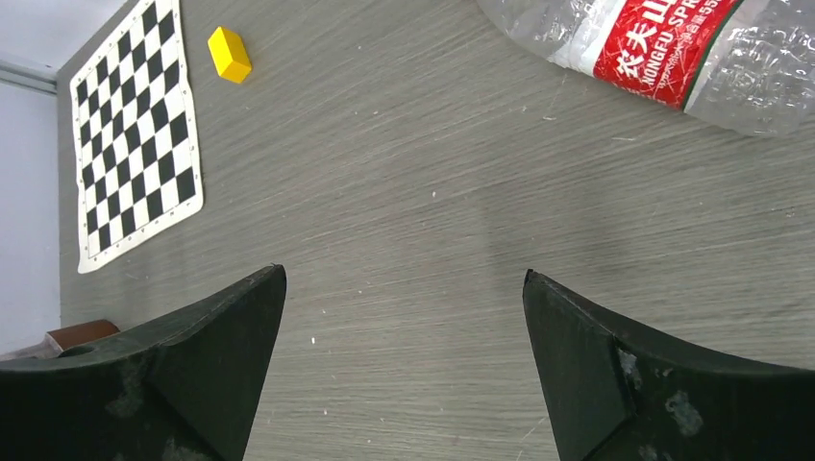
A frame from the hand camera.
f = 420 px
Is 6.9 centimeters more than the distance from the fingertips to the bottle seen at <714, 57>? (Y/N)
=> N
